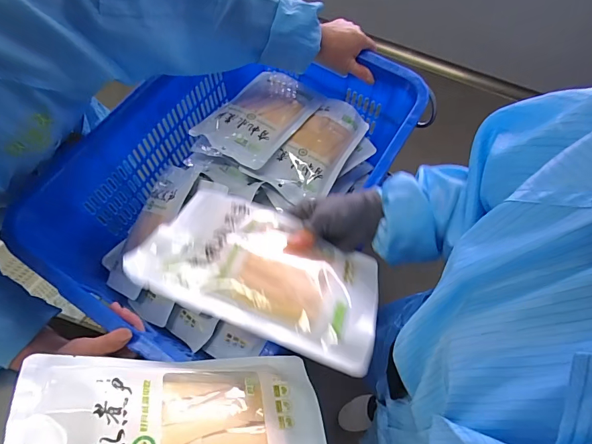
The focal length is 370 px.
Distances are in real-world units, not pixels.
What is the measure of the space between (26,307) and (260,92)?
0.552 m

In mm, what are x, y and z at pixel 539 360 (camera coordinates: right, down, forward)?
(140, 79, 216)

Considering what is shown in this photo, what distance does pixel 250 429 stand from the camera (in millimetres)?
329

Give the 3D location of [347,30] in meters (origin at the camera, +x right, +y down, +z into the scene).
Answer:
(0.090, -0.336, 0.657)

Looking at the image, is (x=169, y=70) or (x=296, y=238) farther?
(x=169, y=70)

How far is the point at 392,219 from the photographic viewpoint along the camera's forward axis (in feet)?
1.330

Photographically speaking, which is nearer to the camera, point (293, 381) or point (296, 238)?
point (293, 381)

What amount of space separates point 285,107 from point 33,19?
44.3 cm

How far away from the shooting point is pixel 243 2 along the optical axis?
21.34 inches

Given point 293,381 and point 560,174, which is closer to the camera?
point 560,174

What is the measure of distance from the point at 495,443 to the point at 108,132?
0.639 meters

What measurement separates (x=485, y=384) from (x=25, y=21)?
0.536 metres

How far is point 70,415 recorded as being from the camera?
29.3cm

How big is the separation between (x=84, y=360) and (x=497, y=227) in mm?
353

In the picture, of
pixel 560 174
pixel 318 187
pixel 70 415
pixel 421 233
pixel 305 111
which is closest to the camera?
pixel 560 174

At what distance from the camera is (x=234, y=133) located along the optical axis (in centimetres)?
69.6

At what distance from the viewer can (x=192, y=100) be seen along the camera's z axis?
0.746 m

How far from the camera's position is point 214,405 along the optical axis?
335mm

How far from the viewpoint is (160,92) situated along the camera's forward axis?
66.3 cm

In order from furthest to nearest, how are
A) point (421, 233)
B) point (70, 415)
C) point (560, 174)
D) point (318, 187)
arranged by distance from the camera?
point (318, 187) → point (421, 233) → point (70, 415) → point (560, 174)

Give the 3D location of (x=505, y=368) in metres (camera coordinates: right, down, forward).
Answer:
(0.130, 0.090, 0.232)

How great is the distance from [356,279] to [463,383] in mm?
175

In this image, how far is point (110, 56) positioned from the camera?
0.510m
